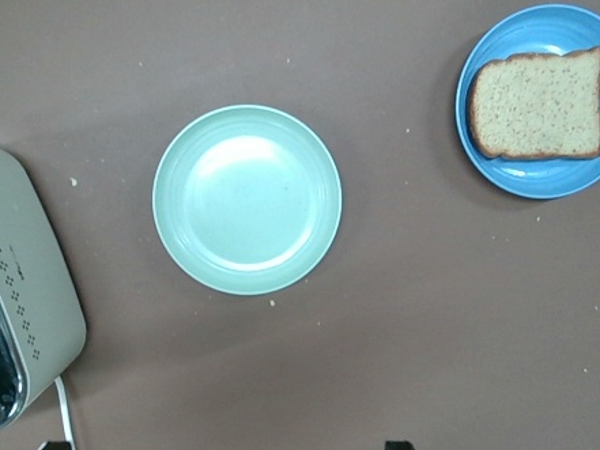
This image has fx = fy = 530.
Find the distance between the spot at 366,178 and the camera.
587 mm
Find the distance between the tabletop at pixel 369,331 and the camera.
602 mm
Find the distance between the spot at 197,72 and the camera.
560 mm
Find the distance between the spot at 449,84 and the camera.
586 mm
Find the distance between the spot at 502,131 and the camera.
574 mm
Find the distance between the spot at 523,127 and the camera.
575 mm
